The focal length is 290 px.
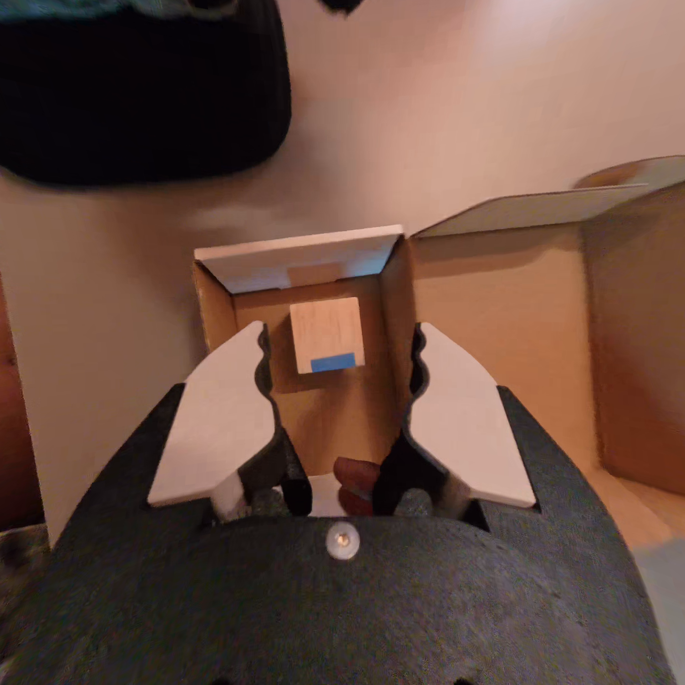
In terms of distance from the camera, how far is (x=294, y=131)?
18.9 cm

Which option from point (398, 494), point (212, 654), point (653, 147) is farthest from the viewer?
point (653, 147)

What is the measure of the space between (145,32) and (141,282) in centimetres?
13.7

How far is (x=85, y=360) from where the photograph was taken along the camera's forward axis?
18.5cm

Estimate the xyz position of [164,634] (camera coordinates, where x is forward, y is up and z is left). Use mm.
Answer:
(40, -40, 25)

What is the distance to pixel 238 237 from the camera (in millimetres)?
190

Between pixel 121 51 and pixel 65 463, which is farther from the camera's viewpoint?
pixel 65 463

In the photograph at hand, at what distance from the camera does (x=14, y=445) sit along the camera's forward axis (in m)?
0.192

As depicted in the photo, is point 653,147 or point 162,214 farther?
point 653,147

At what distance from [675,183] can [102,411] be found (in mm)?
331

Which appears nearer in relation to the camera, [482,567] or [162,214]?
[482,567]

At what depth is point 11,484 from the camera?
0.198 meters

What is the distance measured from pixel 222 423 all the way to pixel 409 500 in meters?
0.050

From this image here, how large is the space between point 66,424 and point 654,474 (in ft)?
1.126

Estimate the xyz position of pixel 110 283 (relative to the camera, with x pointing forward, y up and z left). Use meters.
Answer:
(0.184, 0.038, 0.149)

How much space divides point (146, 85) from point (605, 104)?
0.999 ft

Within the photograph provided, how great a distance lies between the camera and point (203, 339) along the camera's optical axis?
19.2 cm

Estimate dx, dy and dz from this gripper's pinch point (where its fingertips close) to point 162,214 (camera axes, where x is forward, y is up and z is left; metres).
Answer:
(0.040, 0.074, 0.116)

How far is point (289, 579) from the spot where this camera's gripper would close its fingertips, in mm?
110

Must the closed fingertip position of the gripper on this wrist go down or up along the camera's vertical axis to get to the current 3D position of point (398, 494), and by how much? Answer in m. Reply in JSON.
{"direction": "down", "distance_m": 0.071}

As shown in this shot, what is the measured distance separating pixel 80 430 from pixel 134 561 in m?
0.194

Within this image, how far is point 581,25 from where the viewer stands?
0.202 m

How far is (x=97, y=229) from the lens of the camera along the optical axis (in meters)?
0.181

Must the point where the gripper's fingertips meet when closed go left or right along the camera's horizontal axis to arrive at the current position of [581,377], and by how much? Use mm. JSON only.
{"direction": "right", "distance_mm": 138}

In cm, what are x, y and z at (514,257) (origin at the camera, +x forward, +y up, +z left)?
(15.6, 4.6, -9.3)

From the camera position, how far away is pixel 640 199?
0.137 metres

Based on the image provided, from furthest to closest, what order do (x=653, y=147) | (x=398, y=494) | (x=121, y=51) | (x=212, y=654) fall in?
(x=653, y=147), (x=121, y=51), (x=398, y=494), (x=212, y=654)
